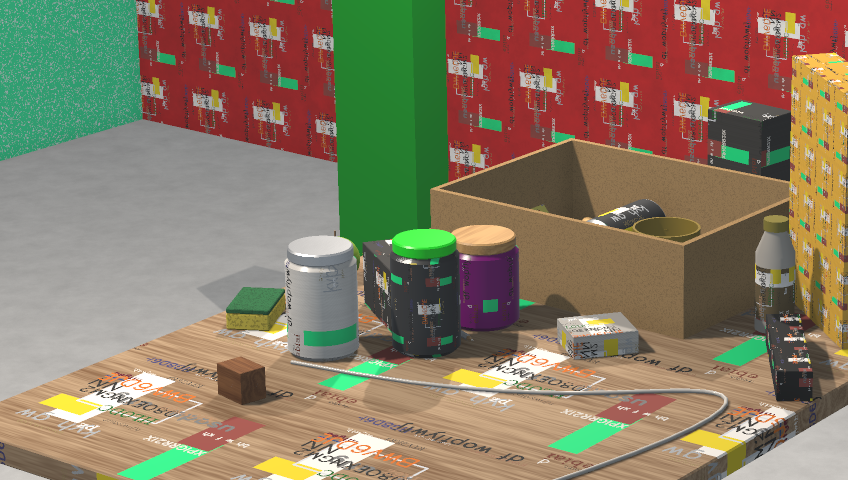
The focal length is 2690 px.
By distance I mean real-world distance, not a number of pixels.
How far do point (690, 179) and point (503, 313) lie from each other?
0.405 m

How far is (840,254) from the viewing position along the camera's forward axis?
10.500 feet

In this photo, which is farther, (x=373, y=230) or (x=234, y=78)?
(x=234, y=78)

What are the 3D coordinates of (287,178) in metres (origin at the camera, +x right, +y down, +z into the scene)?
(-0.339, -0.153, 6.695)

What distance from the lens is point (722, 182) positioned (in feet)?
11.615

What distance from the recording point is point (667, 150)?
611.5 centimetres

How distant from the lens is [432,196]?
3.485 meters

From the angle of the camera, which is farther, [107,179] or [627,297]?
[107,179]

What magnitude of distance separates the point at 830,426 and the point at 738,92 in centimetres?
112.2

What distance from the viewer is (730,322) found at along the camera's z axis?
3.327 m

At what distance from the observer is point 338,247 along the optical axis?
10.538ft

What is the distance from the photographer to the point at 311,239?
127.72 inches

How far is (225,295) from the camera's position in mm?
5852

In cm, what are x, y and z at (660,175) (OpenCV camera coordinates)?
(31.7, -8.6, 360.5)

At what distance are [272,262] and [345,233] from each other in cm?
103.4

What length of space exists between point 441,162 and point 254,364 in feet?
6.166

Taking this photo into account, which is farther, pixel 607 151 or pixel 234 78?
pixel 234 78
